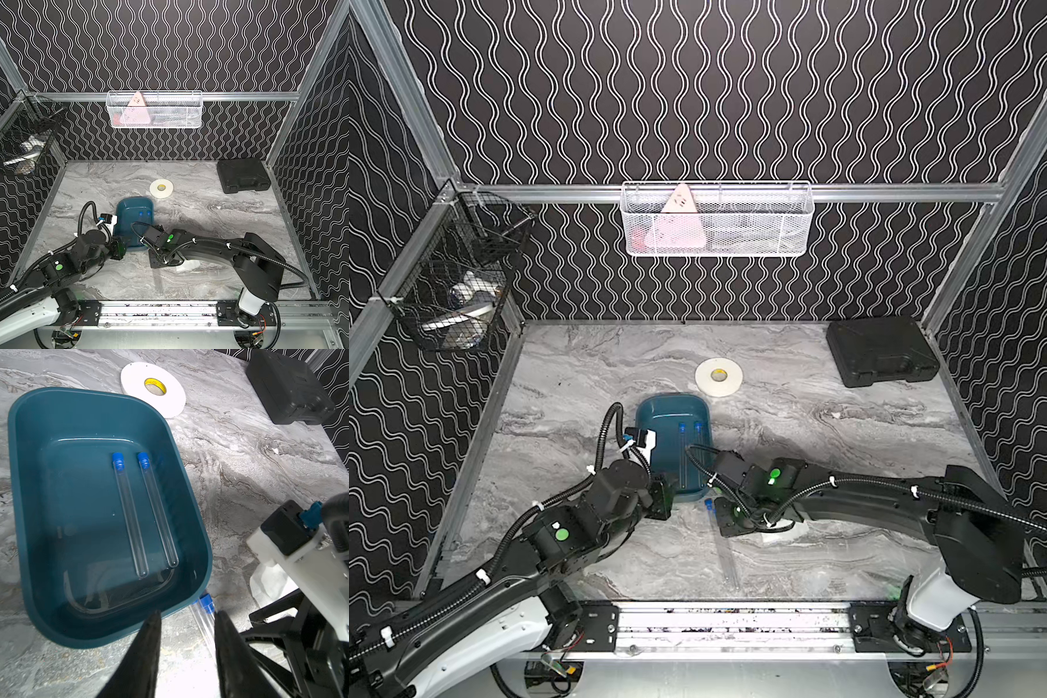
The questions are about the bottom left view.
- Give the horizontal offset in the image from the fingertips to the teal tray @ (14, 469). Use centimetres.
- left by 14.6 centimetres
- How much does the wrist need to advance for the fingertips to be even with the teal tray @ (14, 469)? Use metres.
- 0.099 metres
